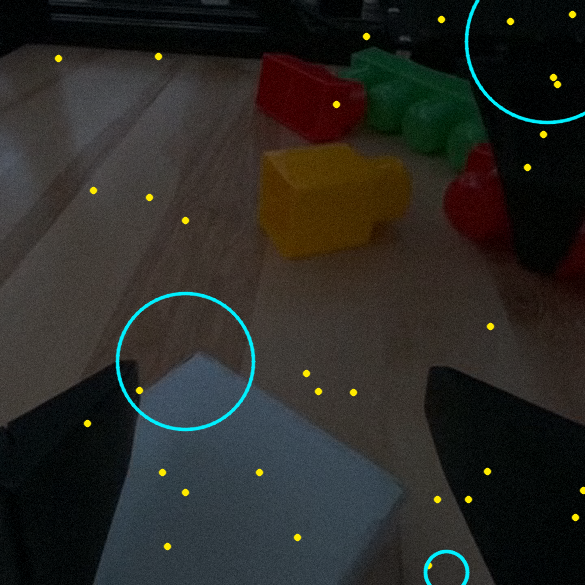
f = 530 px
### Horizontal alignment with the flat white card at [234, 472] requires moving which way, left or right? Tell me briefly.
Left, that's it.

